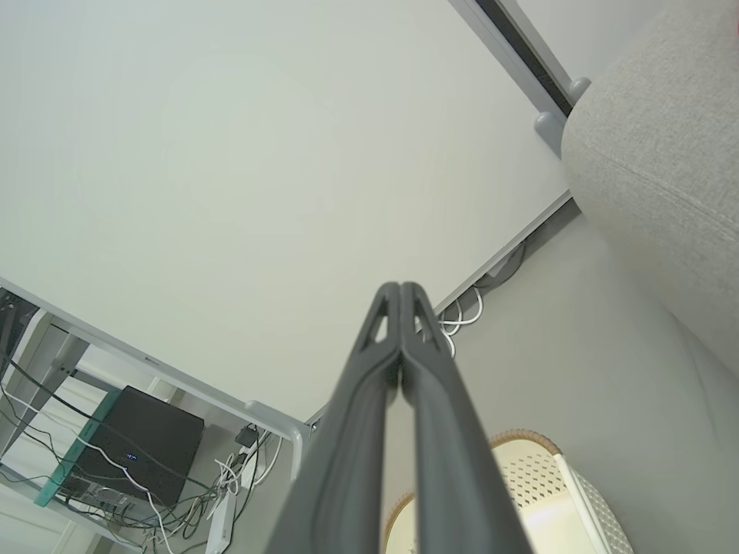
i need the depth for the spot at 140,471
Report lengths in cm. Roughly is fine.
The range from the camera to the spot at 140,471 is 178 centimetres.

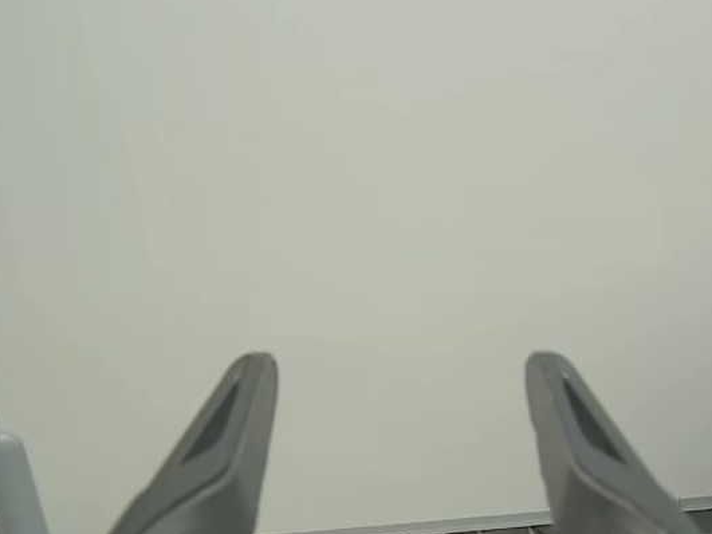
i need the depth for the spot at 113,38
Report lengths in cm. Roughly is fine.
The range from the camera to the spot at 113,38 is 64 centimetres.

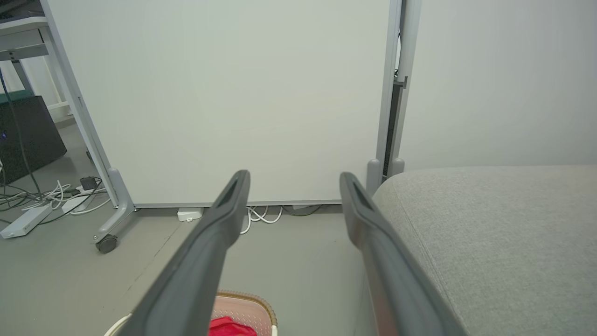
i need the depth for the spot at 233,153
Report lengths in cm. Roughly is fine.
The range from the camera to the spot at 233,153 is 79 centimetres.

